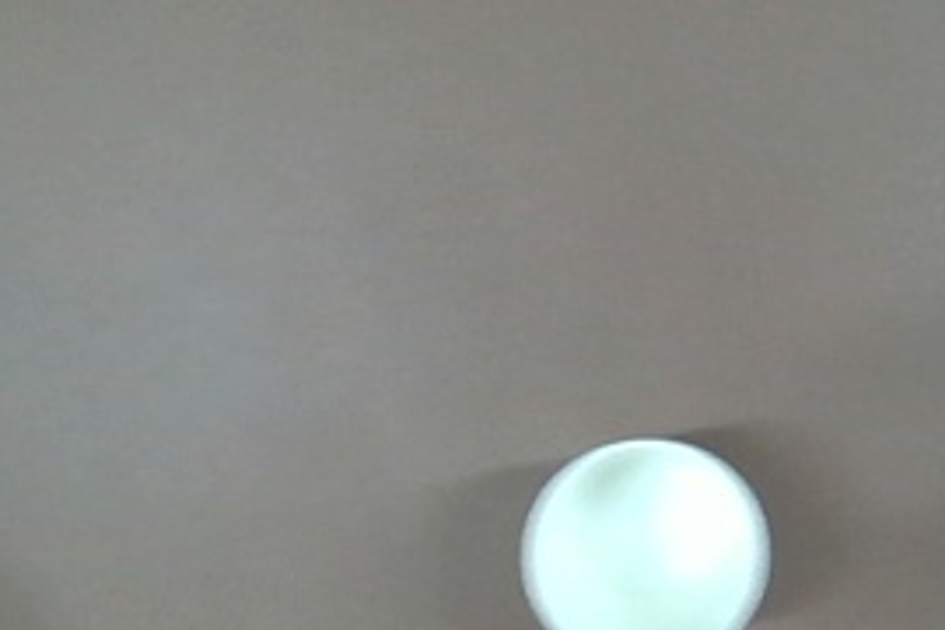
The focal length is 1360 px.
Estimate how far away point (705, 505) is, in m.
0.492
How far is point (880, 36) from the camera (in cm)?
51.2
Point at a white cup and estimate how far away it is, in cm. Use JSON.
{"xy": [642, 540], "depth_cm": 50.7}
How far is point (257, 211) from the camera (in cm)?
52.4
